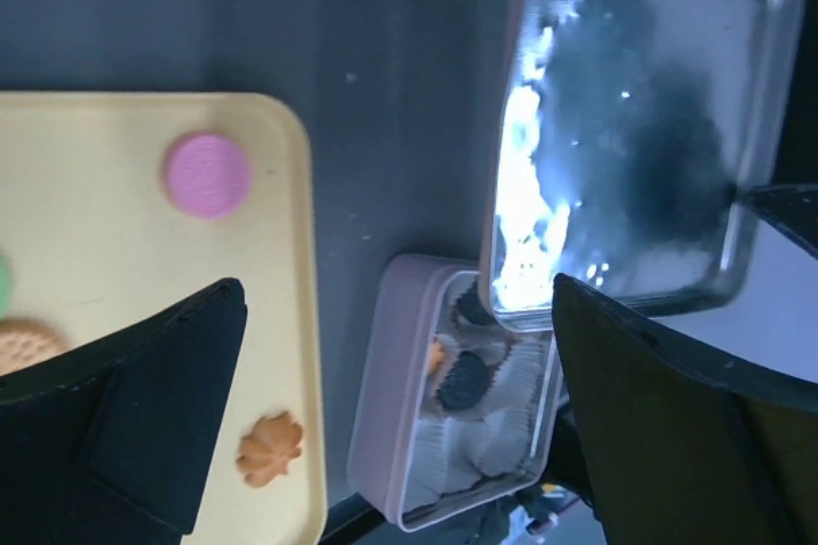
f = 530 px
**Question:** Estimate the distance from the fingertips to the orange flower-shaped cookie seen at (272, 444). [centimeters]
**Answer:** 22.3 centimeters.

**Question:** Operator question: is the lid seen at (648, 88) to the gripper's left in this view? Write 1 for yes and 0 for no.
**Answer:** 0

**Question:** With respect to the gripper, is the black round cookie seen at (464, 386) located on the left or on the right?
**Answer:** Right.

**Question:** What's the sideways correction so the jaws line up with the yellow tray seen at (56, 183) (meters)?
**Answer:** 0.152 meters to the left.

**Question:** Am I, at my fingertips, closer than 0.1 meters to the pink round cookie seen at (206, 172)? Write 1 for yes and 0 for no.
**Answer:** 0

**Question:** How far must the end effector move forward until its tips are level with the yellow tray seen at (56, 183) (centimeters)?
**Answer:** 8.1 centimeters.

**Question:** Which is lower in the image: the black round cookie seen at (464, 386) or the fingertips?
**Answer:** The black round cookie seen at (464, 386).

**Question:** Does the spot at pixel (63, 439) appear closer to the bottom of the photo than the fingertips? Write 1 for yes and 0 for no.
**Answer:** 1.

